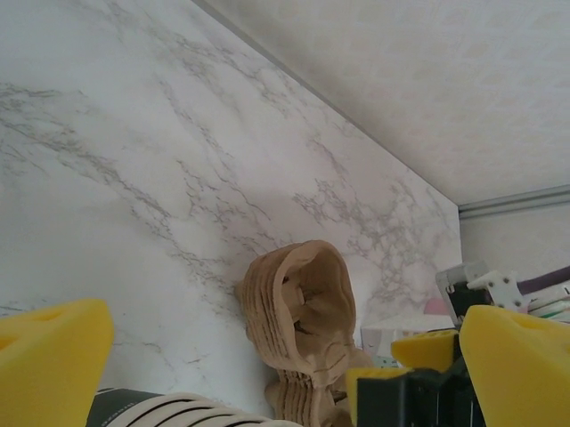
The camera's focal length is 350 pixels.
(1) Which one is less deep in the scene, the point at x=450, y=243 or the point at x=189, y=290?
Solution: the point at x=189, y=290
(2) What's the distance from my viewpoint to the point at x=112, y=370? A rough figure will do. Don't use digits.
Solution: twenty-six centimetres
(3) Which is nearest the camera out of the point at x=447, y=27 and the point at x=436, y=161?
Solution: the point at x=447, y=27
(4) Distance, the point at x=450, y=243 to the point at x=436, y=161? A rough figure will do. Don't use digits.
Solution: nineteen centimetres
